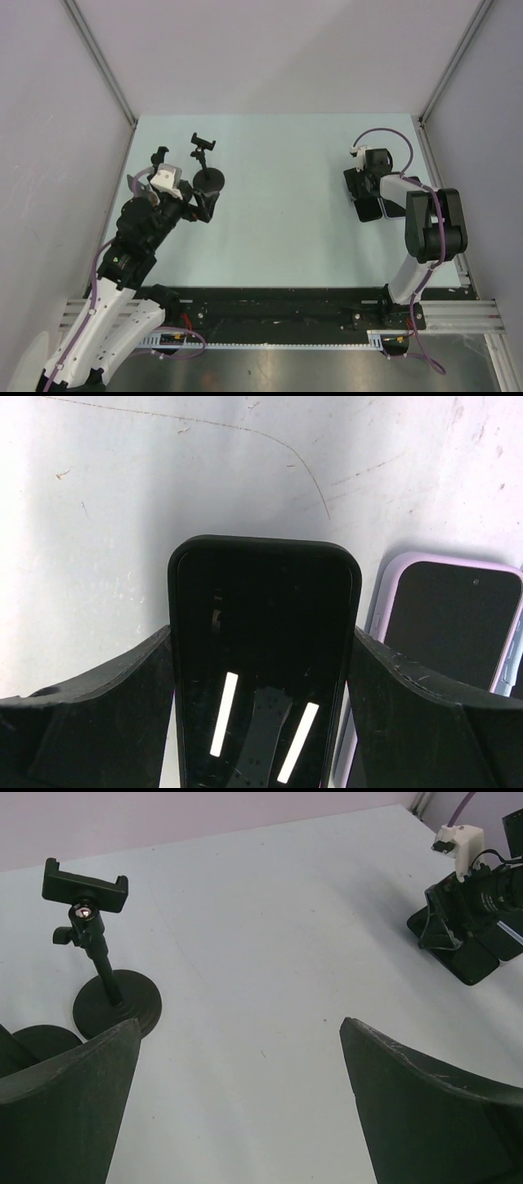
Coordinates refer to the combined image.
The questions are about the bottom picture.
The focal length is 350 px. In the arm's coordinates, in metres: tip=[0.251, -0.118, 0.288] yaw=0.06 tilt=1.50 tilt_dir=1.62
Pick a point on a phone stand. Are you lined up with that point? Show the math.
Phone stand: at (101, 960)
Where the gripper would land if lowered vertically: (218, 1147)
Error right in the picture ~ -0.135 m
Error up in the picture ~ 0.160 m
Picture right, in the arm's axes = (cos(yaw), sin(yaw)) = (cos(0.06), sin(0.06)) = (0.998, 0.060)
Picture up, in the arm's axes = (-sin(yaw), cos(yaw)) = (-0.060, 0.998)
Move = error right * picture right + error up * picture up = -0.135 * (0.998, 0.060) + 0.160 * (-0.060, 0.998) = (-0.144, 0.152) m
Target = tip + move = (0.251, -0.118) + (-0.144, 0.152) = (0.107, 0.034) m
Length of the move = sqrt((-0.144)**2 + 0.152**2) = 0.209 m
Lined up (within 0.02 m)? 0.209 >= 0.02, so no
